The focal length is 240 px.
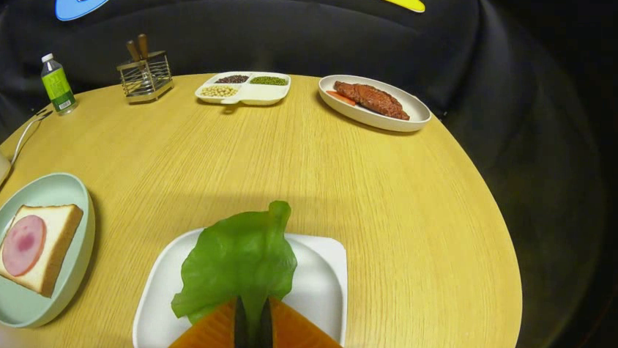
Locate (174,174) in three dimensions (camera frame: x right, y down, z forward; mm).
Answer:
(-144, -3, 232)

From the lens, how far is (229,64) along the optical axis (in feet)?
1.818

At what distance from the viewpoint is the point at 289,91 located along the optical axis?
0.429m

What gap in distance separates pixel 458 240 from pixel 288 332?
207 millimetres

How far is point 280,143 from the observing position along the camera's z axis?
0.289 meters

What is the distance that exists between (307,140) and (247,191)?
0.387 ft

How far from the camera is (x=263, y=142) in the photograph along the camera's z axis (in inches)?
11.34

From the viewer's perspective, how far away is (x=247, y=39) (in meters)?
0.506

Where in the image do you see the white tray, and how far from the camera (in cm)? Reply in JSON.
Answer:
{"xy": [326, 278], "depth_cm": 15.8}

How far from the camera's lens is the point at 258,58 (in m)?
0.550

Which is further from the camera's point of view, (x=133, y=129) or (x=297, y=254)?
(x=133, y=129)

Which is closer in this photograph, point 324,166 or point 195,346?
point 195,346

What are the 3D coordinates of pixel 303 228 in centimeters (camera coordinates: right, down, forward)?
(-0.4, 5.3, 19.8)

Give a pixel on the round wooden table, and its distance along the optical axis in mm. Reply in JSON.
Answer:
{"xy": [191, 154], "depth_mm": 261}

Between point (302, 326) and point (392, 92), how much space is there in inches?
18.93

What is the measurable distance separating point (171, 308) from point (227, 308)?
56 millimetres

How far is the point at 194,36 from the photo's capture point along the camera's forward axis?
0.475 metres

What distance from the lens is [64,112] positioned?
0.354 metres

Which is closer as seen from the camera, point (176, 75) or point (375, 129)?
point (375, 129)
